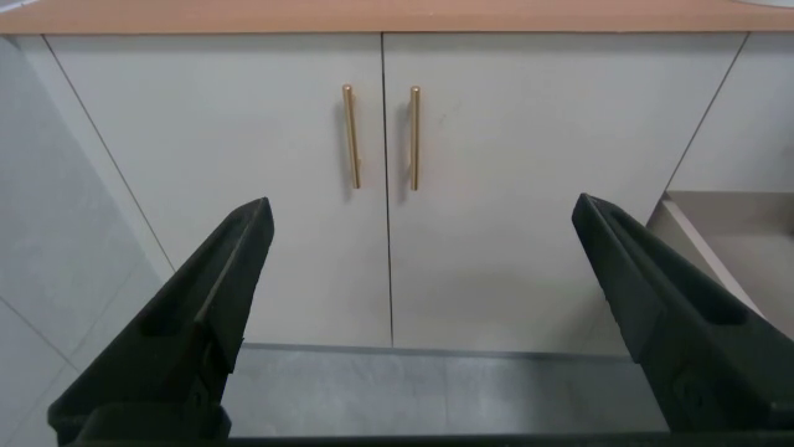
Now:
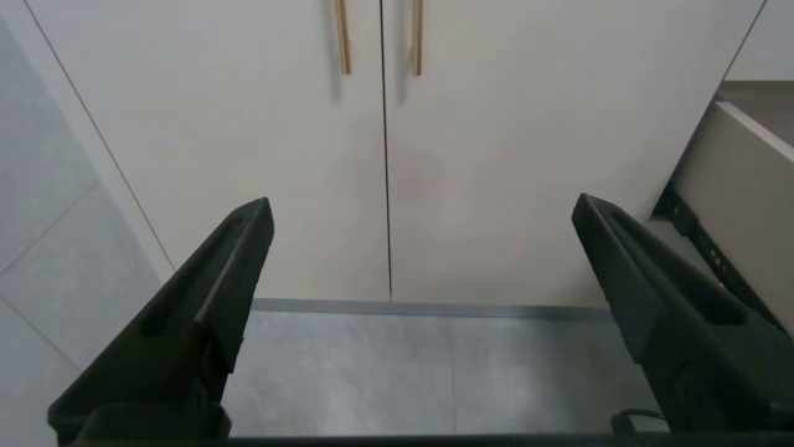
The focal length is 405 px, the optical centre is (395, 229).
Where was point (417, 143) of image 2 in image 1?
[415, 231]
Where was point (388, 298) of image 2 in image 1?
[390, 344]
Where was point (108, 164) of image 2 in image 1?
[152, 244]
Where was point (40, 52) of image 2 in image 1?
[104, 167]
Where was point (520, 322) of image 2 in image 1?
[509, 363]
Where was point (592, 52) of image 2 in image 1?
[559, 170]
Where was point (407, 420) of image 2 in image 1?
out of view
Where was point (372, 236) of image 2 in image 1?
[377, 298]
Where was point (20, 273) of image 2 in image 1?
[87, 347]
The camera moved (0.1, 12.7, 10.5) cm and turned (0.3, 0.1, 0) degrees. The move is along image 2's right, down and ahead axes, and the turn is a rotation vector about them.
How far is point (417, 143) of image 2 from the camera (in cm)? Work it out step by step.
Match in image 1: (415, 231)
Lens distortion: small
With the camera's turn undone = (415, 231) rotated by (-0.3, -0.1, 0) degrees = (414, 233)
Parallax in y = 233 - 143 = 90 px
Pixels from centre = 233 - 229 = 4 px
Depth = (focal length · move down - pixels from centre · move ahead) / parallax = (405 · 12.7 - 4 · 10.5) / 90 = (5143.5 - 42) / 90 = 5101.5 / 90 = 56.7 cm
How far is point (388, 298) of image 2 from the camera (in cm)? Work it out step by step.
Match in image 1: (390, 344)
Lens distortion: small
With the camera's turn undone = (390, 344) rotated by (-0.3, -0.1, 0) degrees = (389, 346)
Parallax in y = 346 - 298 = 48 px
Pixels from centre = 346 - 229 = 117 px
Depth = (focal length · move down - pixels from centre · move ahead) / parallax = (405 · 12.7 - 117 · 10.5) / 48 = (5143.5 - 1228.5) / 48 = 3915 / 48 = 81.6 cm
